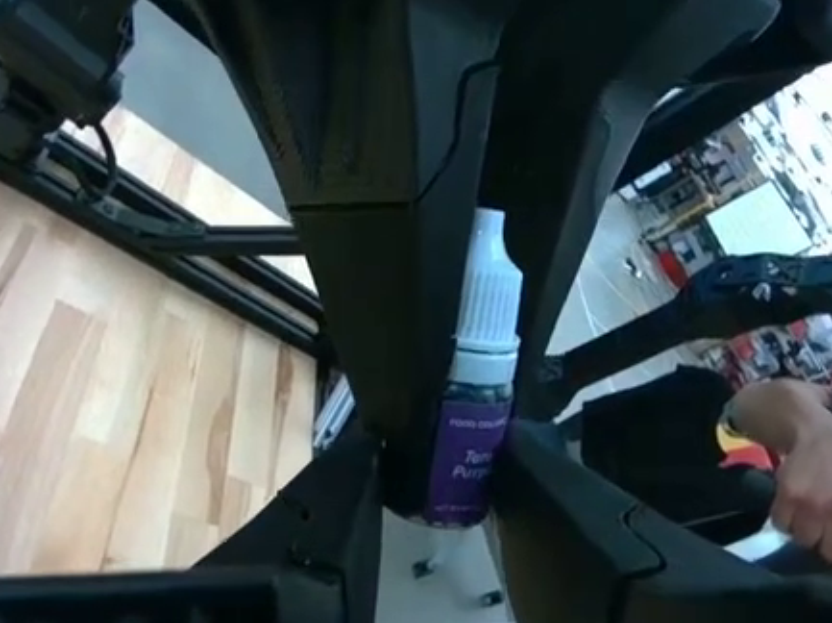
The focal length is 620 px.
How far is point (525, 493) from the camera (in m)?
0.085
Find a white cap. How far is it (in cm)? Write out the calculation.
Position in the image: (485, 356)
Edge pixels: (480, 384), (503, 231)
Size in the image = √((503 - 480)² + (384 - 231)²) = 155 px
True size ≈ 2.2 cm
Distance from the camera = focal length · true size / size in the image = 620 · 2.2 / 155 = 8.8 cm
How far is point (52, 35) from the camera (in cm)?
40.7
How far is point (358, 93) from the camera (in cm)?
7.4
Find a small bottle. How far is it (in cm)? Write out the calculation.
Position in the image: (477, 402)
Edge pixels: (451, 527), (505, 252)
Size in the image = √((505 - 451)² + (527 - 252)²) = 280 px
True size ≈ 4.2 cm
Distance from the camera = focal length · true size / size in the image = 620 · 4.2 / 280 = 9.3 cm
